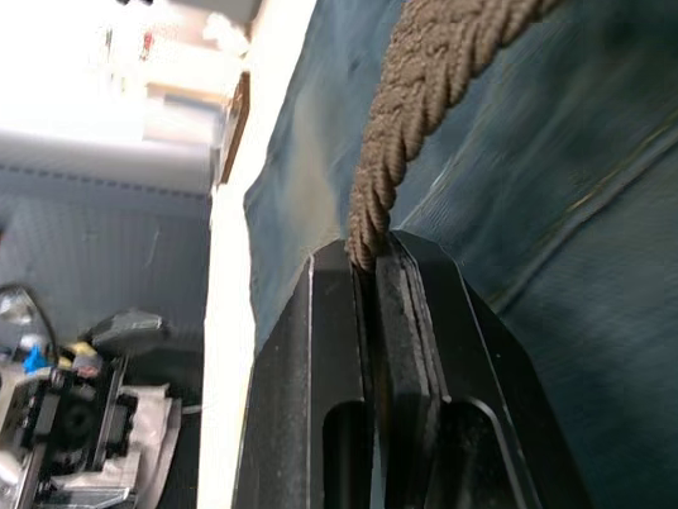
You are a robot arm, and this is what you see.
depth order the spot at [367, 169] vs the spot at [302, 99] - farther: spot at [302, 99]
closer to camera (the spot at [593, 267] vs the spot at [232, 29]): spot at [593, 267]
the spot at [600, 327] range from camera (cm): 8.2
the spot at [359, 200] distance from the spot at [600, 327] (cm): 4.6
depth reading for the spot at [359, 200] (cm): 7.4
measured depth of the spot at [352, 247] (cm): 7.5
